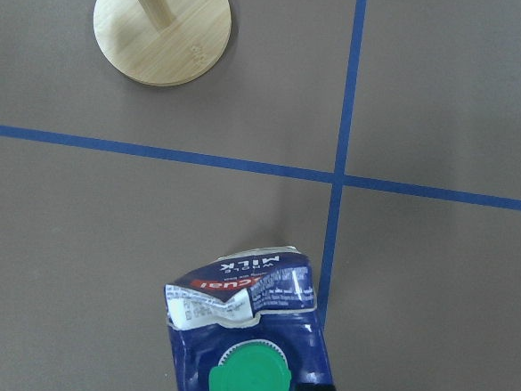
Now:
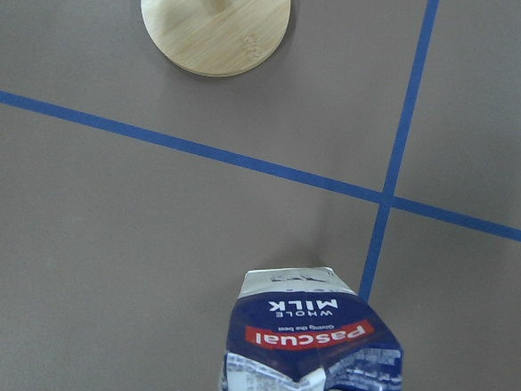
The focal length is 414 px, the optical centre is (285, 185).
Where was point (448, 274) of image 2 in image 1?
[402, 240]
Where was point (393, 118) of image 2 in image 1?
[336, 105]
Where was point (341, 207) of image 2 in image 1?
[298, 191]
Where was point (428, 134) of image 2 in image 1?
[370, 115]
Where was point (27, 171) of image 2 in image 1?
[5, 191]
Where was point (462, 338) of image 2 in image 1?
[422, 297]
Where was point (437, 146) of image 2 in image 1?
[379, 125]
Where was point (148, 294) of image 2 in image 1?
[129, 291]
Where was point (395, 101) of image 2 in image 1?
[336, 89]
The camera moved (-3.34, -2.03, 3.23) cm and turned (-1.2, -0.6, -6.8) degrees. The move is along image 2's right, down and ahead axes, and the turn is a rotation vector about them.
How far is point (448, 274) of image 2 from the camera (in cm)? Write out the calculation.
In image 1: (402, 240)
Lens distortion: small
Corrected for the turn = (402, 240) rotated by (1.2, 0.6, 6.8) degrees = (400, 245)
Shift in x = 400 - 448 = -48 px
Pixels from centre = 400 - 285 = 115 px
Depth = (focal length · move right - pixels from centre · move ahead) / shift = (414 · (-3.34) - 115 · 3.23) / (-48) = (-1382.76 - 371.45) / (-48) = -1754.21 / (-48) = 36.5 cm
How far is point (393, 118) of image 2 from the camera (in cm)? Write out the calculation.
In image 1: (336, 105)
Lens distortion: small
Corrected for the turn = (336, 105) rotated by (1.2, 0.6, 6.8) degrees = (350, 103)
Shift in x = 350 - 393 = -43 px
Pixels from centre = 350 - 285 = 65 px
Depth = (focal length · move right - pixels from centre · move ahead) / shift = (414 · (-3.34) - 65 · 3.23) / (-43) = (-1382.76 - 209.95) / (-43) = -1592.71 / (-43) = 37.0 cm
